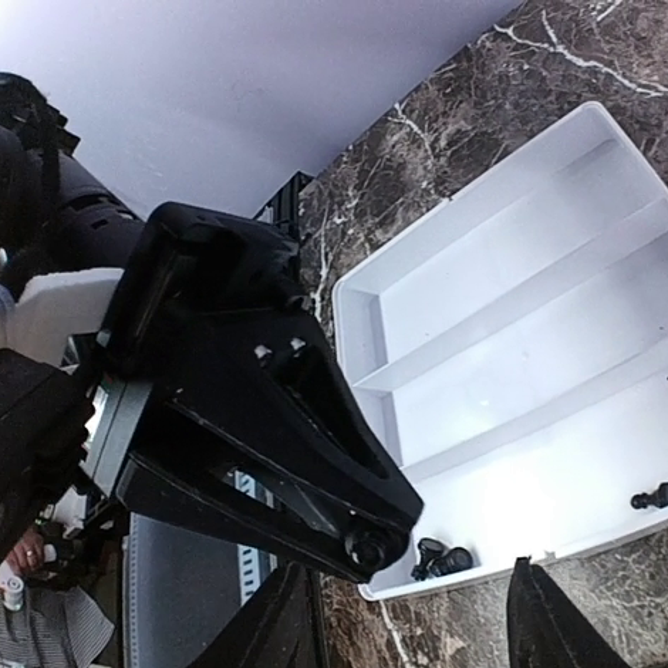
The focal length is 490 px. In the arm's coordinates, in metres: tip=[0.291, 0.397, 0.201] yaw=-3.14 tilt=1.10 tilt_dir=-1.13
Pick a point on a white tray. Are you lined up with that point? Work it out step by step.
White tray: at (553, 354)
Going straight down, the gripper lands at: (636, 569)
Offset right in the image ≈ -0.033 m
Offset up in the image ≈ 0.137 m
Image right, in the arm's axes = (cos(yaw), sin(yaw)) = (cos(-3.14), sin(-3.14)) = (-1.000, -0.002)
Image up, in the arm's axes = (-sin(yaw), cos(yaw)) = (0.002, -1.000)
Move = offset right * image right + offset up * image up = -0.033 * (-1.000, -0.002) + 0.137 * (0.002, -1.000) = (0.033, -0.137) m
Target = tip + move = (0.291, 0.397) + (0.033, -0.137) = (0.324, 0.260) m
Distance to move = sqrt(0.033^2 + (-0.137)^2) = 0.141 m
Lined up (within 0.02 m)? 0.141 >= 0.02, so no
